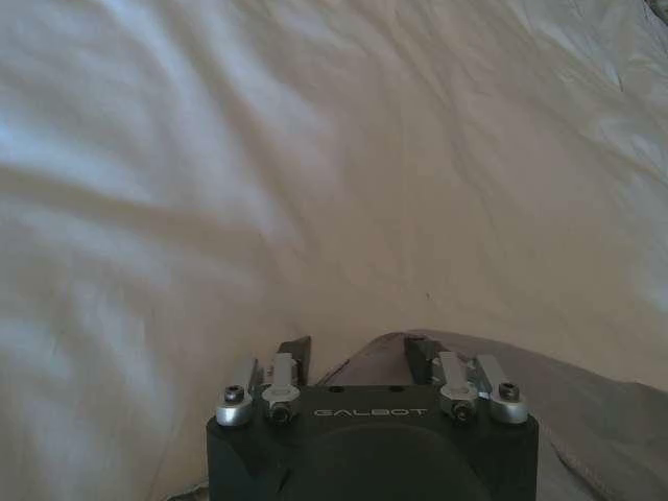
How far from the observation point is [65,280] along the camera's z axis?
17.3 centimetres

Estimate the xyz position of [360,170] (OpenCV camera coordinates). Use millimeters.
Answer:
(18, -63, 302)

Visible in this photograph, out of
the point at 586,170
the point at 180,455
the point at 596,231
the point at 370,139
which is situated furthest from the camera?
the point at 586,170

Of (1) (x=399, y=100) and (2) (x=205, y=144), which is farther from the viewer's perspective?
(1) (x=399, y=100)

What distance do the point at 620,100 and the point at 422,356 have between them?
81.2cm

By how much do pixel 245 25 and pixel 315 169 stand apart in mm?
122

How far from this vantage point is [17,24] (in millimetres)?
211

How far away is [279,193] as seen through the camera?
0.256 metres

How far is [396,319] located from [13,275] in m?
0.200

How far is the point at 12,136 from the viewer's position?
188 millimetres

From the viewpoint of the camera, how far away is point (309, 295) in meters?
0.238

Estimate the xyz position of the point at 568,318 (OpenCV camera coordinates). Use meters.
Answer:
(0.209, 0.057, 0.368)

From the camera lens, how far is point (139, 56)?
24.0cm

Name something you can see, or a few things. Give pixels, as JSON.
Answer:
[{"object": "jacket", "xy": [585, 416]}]

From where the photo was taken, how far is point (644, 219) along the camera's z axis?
1.740 ft

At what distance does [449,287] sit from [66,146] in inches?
9.96

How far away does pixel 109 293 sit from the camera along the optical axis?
0.180m

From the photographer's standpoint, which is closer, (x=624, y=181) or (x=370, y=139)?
(x=370, y=139)
